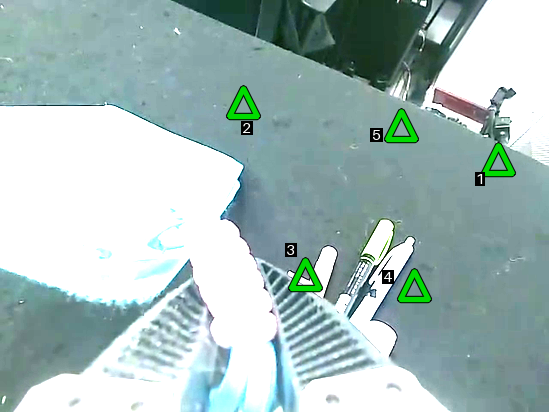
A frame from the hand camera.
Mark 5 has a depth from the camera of 382 millimetres.
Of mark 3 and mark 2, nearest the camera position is mark 3.
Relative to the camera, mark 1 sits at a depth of 379 millimetres.
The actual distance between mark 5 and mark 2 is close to 156 millimetres.
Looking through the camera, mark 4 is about 291 millimetres away.
